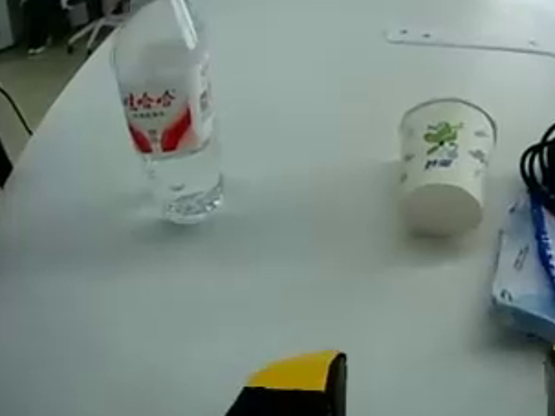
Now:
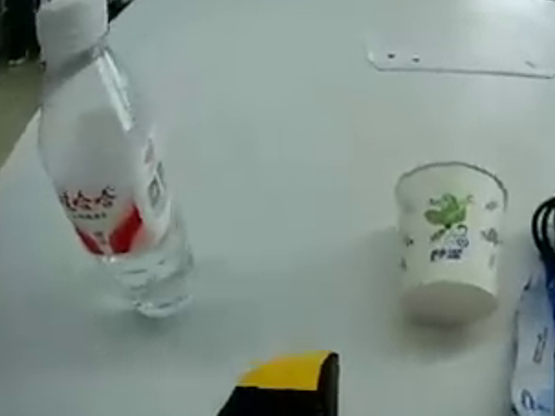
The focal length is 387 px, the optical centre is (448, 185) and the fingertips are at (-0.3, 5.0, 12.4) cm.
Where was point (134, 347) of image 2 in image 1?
[161, 252]
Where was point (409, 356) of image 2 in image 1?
[405, 261]
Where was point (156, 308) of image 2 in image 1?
[186, 216]
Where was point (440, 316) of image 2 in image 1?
[433, 226]
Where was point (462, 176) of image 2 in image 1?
[457, 110]
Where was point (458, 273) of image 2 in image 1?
[448, 178]
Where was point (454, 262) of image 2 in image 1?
[445, 169]
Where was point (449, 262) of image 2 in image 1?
[440, 170]
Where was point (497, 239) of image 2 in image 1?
[483, 158]
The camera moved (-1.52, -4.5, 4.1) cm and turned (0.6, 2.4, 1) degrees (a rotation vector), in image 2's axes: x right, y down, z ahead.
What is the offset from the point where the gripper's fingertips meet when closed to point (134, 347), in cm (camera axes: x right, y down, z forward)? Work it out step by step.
Same point in image 1: (161, 252)
Lens distortion: too large to triangulate
Estimated depth ≈ 15.0 cm
Right of the camera ≈ -17.8 cm
Down from the camera ≈ 9.2 cm
Offset = (right, down, depth) − fingertips = (-17.8, 9.2, 15.0) − (-0.3, 5.0, 12.4) = (-17.5, 4.2, 2.6) cm
Between the fingers? no
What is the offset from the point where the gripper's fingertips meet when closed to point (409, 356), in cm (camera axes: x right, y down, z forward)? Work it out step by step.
Same point in image 1: (405, 261)
Lens distortion: too large to triangulate
Estimated depth ≈ 20.1 cm
Right of the camera ≈ -2.2 cm
Down from the camera ≈ 9.6 cm
Offset = (right, down, depth) − fingertips = (-2.2, 9.6, 20.1) − (-0.3, 5.0, 12.4) = (-1.9, 4.6, 7.7) cm
Between the fingers? no
